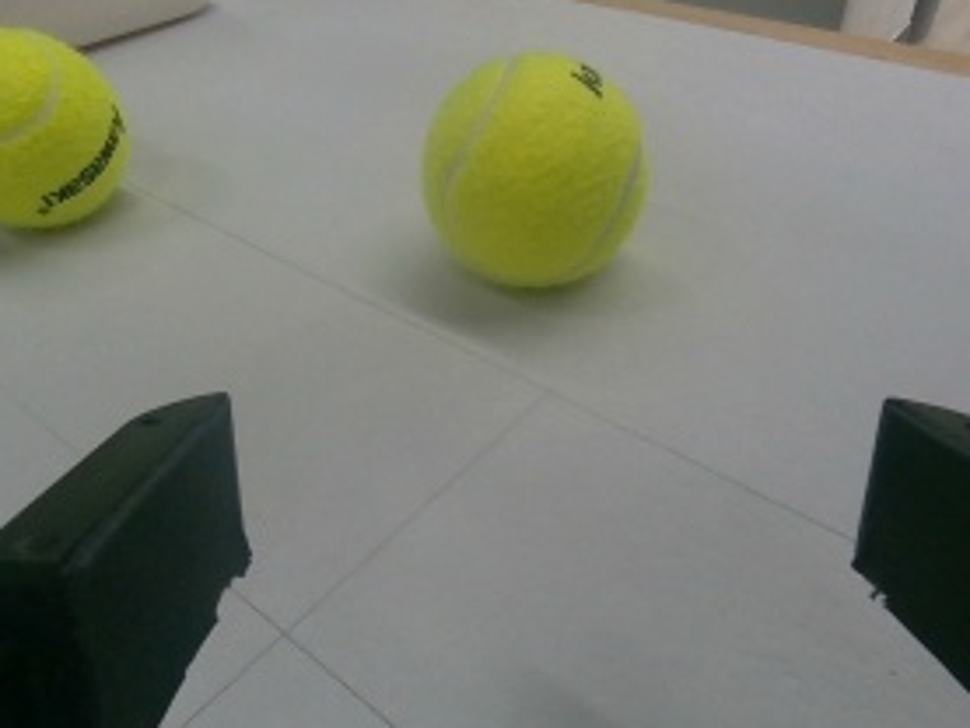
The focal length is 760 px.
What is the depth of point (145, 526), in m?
0.072
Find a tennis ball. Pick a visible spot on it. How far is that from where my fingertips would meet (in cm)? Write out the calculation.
Where the fingertips would meet: pixel (538, 442), depth ≈ 11.2 cm
Tennis ball: pixel (12, 106), depth ≈ 23.9 cm
Forward = object depth − fingertip depth = 23.9 − 11.2 = 12.7 cm
Right of the fingertips ≈ -15.6 cm
Down from the fingertips ≈ -9.9 cm
Total distance = √(forward² + right² + down²) = √(12.7² + (-15.6)² + (-9.9)²) = 22.4 cm
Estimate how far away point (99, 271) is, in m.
0.257
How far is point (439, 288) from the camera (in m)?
0.243
